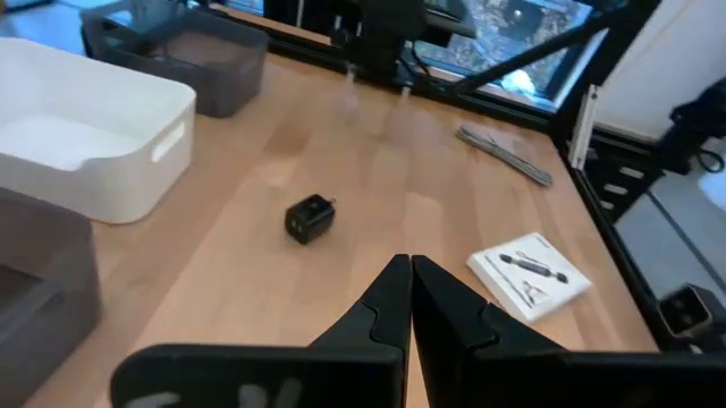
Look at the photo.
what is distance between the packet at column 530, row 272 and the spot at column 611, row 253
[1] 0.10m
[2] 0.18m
2
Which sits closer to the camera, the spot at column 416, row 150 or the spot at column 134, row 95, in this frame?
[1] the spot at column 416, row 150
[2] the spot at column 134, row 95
2
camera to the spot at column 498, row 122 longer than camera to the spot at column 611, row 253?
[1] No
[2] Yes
2
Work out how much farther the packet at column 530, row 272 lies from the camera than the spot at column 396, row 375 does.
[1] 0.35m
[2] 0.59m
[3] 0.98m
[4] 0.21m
1
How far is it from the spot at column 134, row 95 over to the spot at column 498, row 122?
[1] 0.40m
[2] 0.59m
2
